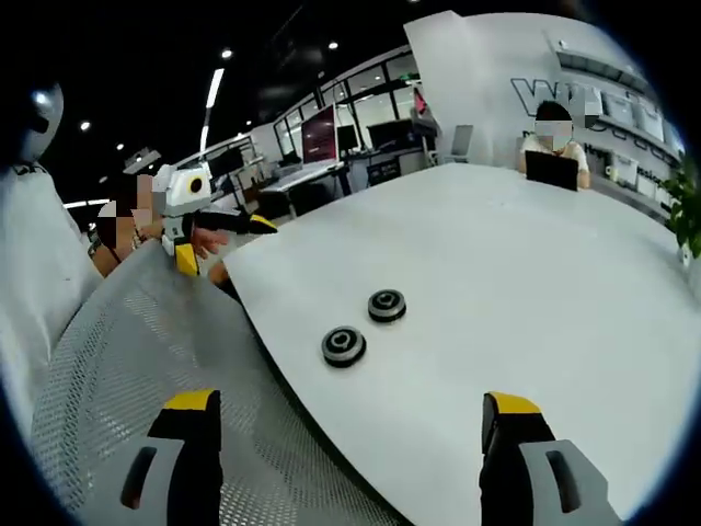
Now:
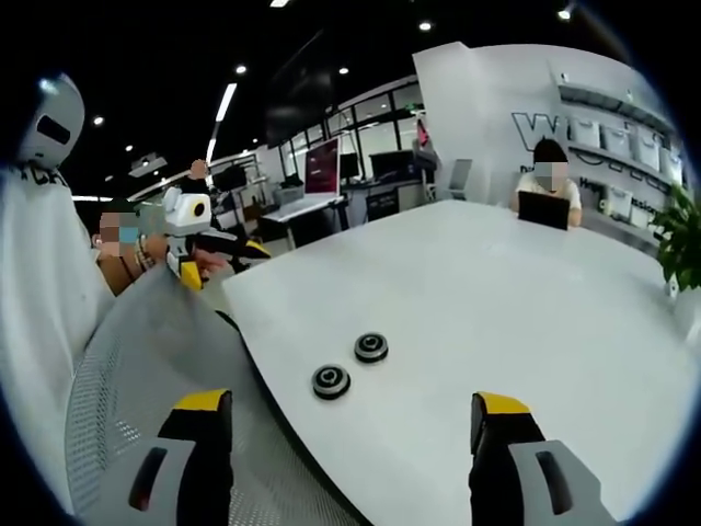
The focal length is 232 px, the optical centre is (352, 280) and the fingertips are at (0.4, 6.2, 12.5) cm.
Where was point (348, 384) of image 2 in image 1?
[363, 348]
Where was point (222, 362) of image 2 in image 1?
[223, 337]
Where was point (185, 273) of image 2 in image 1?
[180, 258]
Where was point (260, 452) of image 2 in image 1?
[267, 433]
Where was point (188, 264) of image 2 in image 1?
[184, 247]
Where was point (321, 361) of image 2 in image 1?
[332, 324]
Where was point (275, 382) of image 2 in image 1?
[281, 355]
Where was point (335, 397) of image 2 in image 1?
[349, 363]
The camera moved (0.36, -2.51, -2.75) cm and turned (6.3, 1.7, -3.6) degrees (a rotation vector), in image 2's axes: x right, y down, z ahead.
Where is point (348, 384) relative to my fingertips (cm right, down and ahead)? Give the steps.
Match in image 1: (363, 348)
Lens distortion: small
Without the rotation = (363, 348) rotated by (-6.3, -1.7, 3.6) degrees = (351, 377)
Shift in y = 377 - 384 = -7 px, too small to triangulate
Depth by eye ~ 23.7 cm
Right of the camera ~ -0.5 cm
Down from the camera ~ 11.5 cm
Offset = (right, down, depth) - fingertips = (-0.5, 11.5, 23.7) - (0.4, 6.2, 12.5) = (-0.9, 5.3, 11.2) cm
Between the fingers? no
